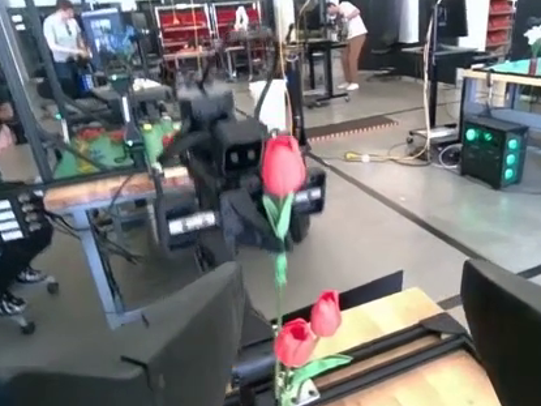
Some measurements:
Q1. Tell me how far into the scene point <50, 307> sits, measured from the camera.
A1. 2.36 m.

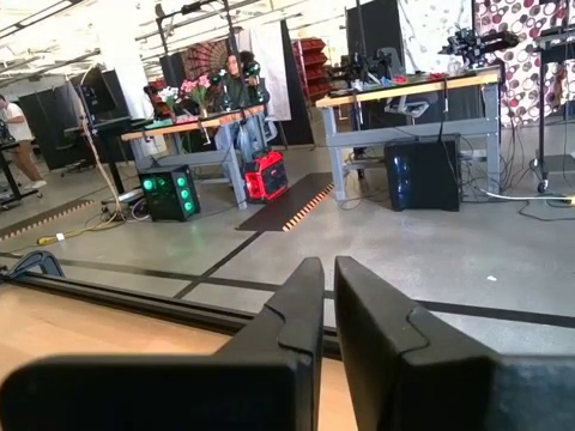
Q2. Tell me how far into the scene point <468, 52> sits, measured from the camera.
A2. 2.70 m.

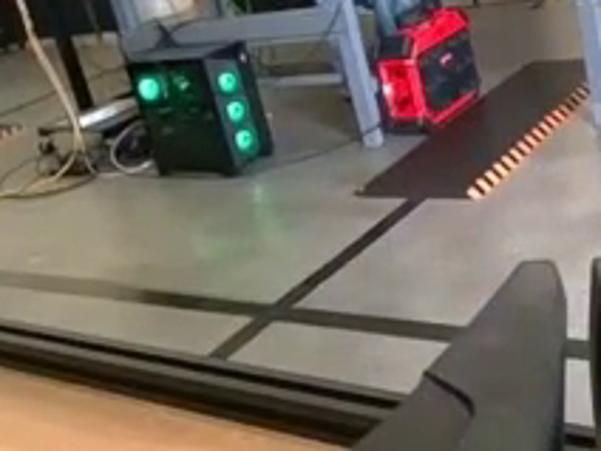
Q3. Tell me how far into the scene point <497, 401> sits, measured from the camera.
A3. 0.07 m.

